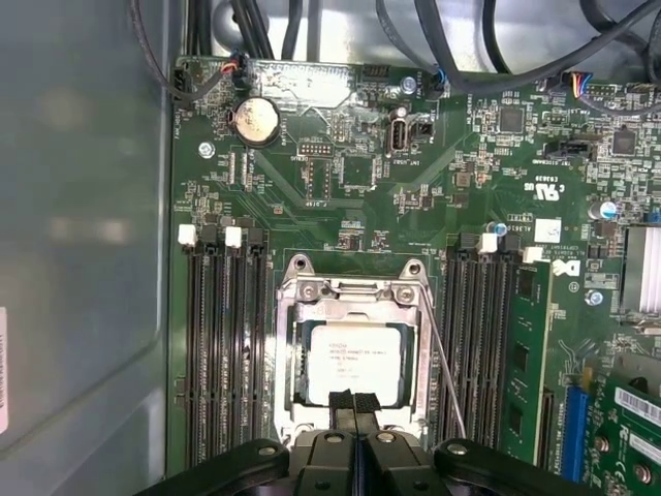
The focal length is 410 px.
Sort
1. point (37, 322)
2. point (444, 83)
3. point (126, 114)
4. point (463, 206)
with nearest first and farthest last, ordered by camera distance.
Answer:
point (37, 322)
point (126, 114)
point (444, 83)
point (463, 206)

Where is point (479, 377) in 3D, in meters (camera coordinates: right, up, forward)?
(0.076, -0.063, 0.206)

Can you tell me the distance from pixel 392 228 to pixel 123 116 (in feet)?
0.414

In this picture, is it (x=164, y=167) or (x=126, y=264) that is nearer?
(x=126, y=264)

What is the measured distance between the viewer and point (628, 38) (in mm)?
195

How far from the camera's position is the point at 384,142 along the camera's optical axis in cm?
20.0

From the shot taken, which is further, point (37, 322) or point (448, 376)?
point (448, 376)

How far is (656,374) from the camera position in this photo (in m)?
0.166

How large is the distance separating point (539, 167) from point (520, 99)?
35 millimetres

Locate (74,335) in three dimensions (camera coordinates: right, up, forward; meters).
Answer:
(-0.080, -0.026, 0.126)

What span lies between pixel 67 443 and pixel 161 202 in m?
0.107

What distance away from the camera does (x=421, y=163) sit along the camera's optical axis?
0.660 ft

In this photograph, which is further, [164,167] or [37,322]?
[164,167]

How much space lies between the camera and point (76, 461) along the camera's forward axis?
13.2 centimetres

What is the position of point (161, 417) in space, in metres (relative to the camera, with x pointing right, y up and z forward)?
(-0.085, -0.083, 0.203)

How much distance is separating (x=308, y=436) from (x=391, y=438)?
0.025 metres

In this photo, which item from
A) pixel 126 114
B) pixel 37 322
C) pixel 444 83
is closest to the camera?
pixel 37 322

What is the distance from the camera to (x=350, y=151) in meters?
0.199

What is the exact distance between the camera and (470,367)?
8.11 inches

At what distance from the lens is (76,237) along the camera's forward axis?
12.5cm

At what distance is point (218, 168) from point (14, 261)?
110 millimetres

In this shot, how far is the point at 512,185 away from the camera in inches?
8.01

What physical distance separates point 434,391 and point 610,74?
190mm
